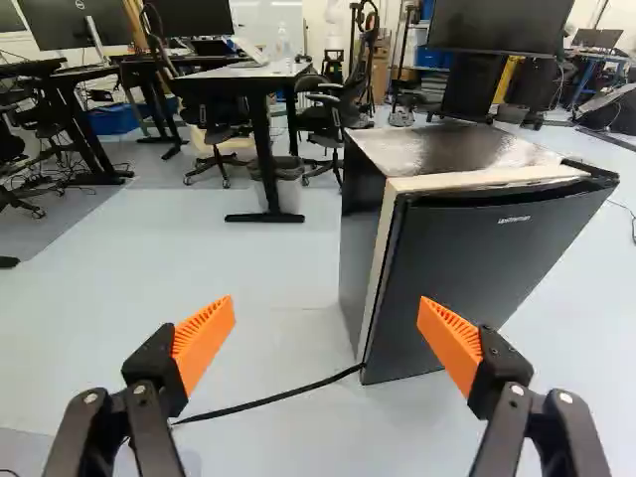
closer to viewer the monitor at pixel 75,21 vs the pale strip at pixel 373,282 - The pale strip.
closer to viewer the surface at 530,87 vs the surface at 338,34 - The surface at 338,34.
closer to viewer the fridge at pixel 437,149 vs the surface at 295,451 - The fridge at pixel 437,149.
